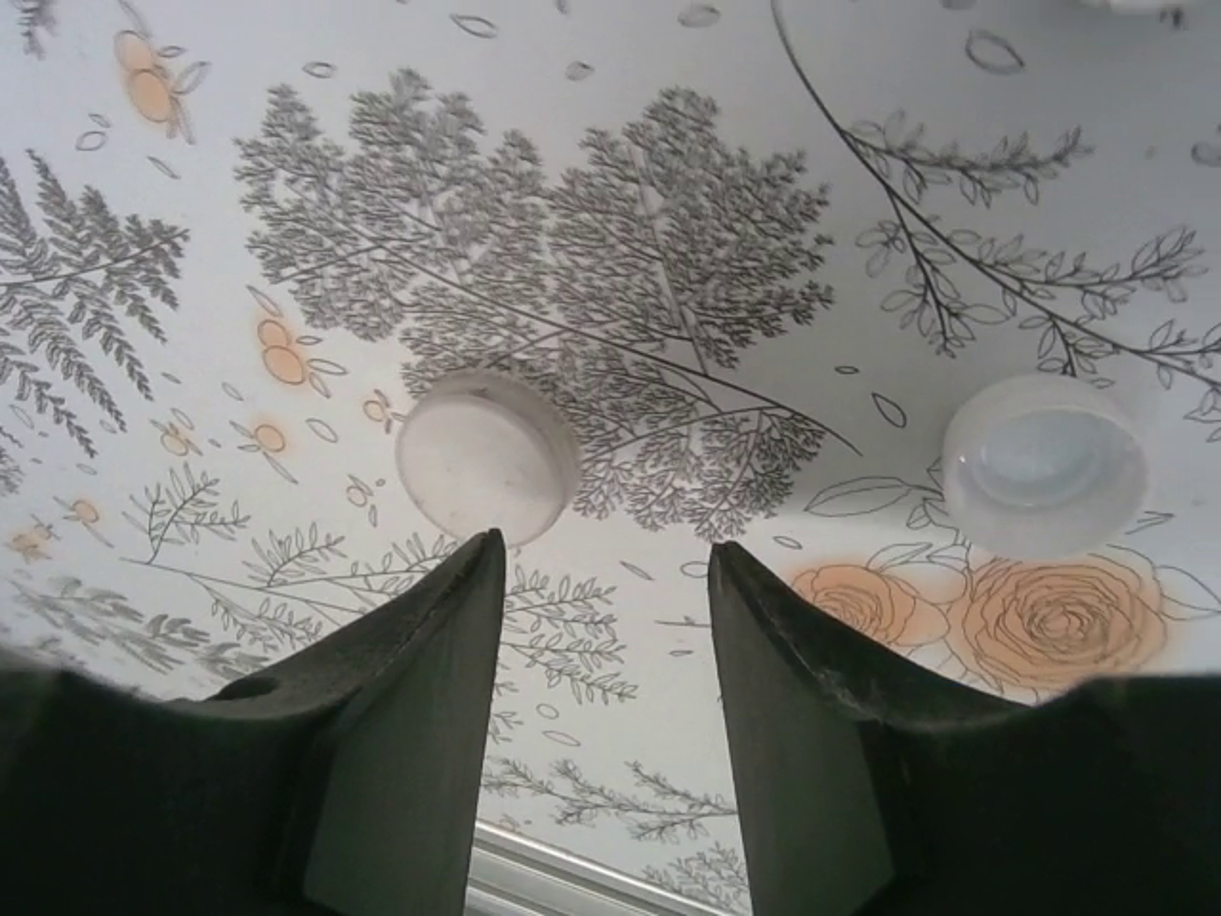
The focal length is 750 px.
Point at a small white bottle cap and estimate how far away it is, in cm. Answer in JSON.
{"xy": [485, 457], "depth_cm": 16.6}
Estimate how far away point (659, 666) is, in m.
0.193
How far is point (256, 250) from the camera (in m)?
0.163
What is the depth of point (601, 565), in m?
0.181
